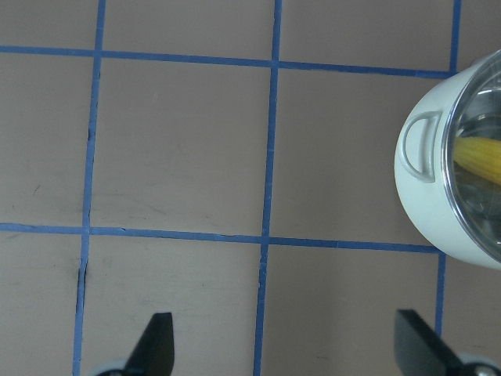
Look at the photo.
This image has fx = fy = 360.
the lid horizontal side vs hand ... Right
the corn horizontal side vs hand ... Right
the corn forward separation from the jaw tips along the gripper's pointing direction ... 0.255 m
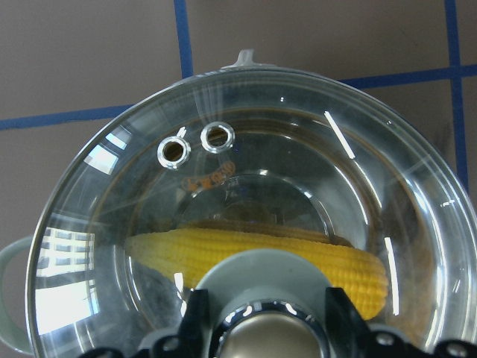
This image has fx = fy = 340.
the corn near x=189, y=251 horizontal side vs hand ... Left
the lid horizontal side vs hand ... Left
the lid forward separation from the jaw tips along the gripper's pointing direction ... 0.080 m
